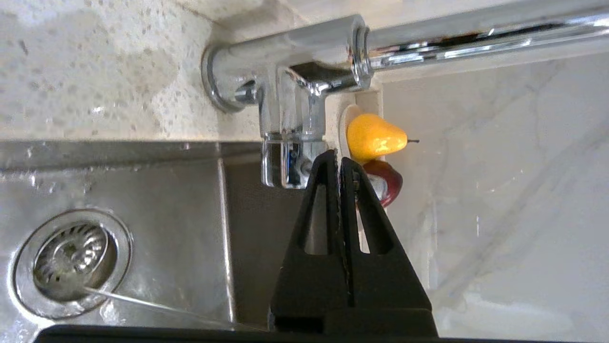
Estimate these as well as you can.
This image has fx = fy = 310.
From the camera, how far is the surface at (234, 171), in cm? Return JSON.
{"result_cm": 56.7}
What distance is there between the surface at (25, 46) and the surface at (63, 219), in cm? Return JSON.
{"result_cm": 27.5}
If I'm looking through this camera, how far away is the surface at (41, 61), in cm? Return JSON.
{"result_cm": 14.7}
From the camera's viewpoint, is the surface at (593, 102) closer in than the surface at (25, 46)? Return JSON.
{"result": false}
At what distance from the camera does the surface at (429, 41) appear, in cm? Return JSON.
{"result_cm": 18.2}
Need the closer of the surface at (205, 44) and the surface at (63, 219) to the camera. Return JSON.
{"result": "surface at (205, 44)"}
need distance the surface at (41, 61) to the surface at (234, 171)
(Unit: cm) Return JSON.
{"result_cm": 42.3}
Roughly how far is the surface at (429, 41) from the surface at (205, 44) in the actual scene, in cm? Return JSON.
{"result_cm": 16.5}
